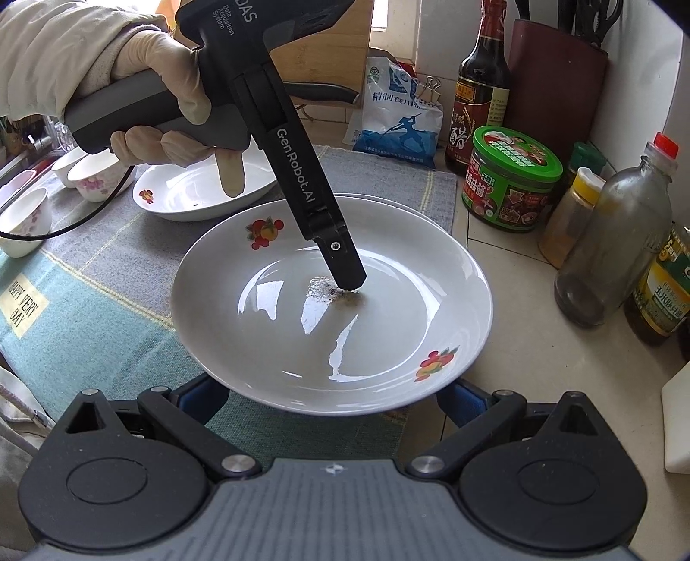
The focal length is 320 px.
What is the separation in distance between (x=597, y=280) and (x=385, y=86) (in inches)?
14.25

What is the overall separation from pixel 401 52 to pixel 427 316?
1.755 ft

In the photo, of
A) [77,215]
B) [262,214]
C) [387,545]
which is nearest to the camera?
[387,545]

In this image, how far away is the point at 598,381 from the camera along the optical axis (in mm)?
184

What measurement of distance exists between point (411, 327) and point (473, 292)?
0.037 m

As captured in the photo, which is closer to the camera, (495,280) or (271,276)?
(271,276)

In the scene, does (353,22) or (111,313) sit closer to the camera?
(111,313)

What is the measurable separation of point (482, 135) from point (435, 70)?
0.199m

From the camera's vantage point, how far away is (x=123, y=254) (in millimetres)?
271

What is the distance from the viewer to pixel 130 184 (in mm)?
366

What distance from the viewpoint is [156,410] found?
0.073 meters

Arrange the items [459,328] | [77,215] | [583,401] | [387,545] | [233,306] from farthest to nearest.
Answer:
1. [77,215]
2. [233,306]
3. [459,328]
4. [583,401]
5. [387,545]

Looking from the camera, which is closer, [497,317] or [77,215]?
[497,317]

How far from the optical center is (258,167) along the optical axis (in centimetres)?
35.9

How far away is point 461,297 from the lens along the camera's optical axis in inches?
6.32

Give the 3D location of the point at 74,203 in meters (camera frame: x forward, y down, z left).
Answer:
(0.350, -0.138, 0.390)

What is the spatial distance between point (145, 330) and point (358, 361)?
0.555 ft

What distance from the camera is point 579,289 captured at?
0.209 m

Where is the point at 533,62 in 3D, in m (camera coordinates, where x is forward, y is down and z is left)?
(0.241, -0.267, -0.230)

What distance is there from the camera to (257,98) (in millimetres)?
116

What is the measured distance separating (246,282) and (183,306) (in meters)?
0.047

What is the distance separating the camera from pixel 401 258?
0.197 m

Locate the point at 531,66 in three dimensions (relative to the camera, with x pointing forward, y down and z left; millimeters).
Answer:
(247, -265, -228)
